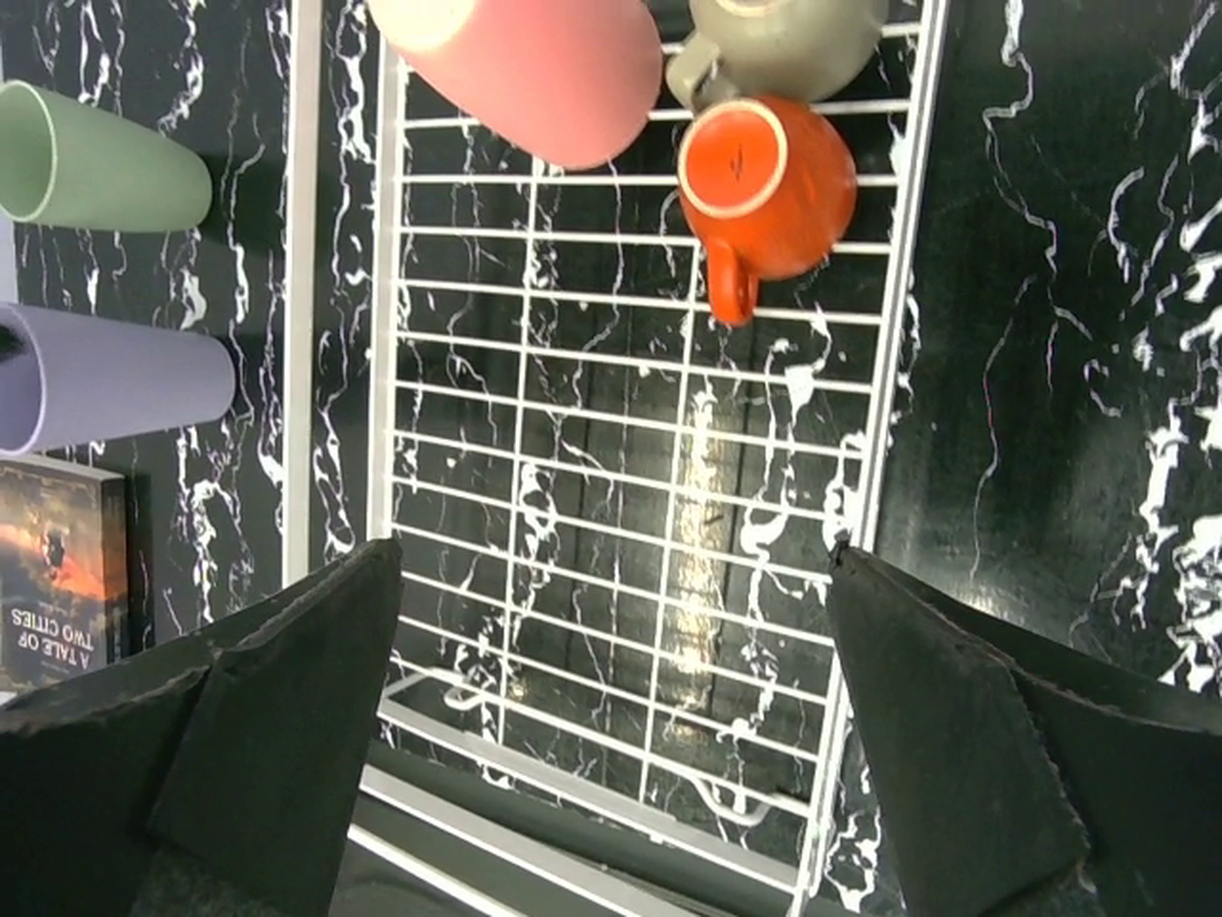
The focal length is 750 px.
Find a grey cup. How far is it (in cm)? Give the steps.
Pixel: (791, 48)
Endpoints: (678, 55), (871, 55)
Apparent size = 871 - 678 = 193 px
Real size ~ 7.1 cm
Depth = focal length * real size / apparent size = 750 * 7.1 / 193 = 27.6 cm
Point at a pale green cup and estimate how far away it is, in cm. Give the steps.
Pixel: (83, 167)
Endpoints: (96, 228), (109, 113)
Apparent size = sqrt((109 - 96)**2 + (228 - 113)**2) = 116 px
Real size ~ 6.9 cm
Depth = focal length * real size / apparent size = 750 * 6.9 / 116 = 44.6 cm
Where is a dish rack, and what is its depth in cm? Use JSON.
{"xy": [493, 256], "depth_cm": 41.7}
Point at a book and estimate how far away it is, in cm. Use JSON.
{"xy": [62, 507], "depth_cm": 60.5}
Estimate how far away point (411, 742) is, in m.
0.486
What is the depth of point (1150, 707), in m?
0.070
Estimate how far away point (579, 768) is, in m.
0.428
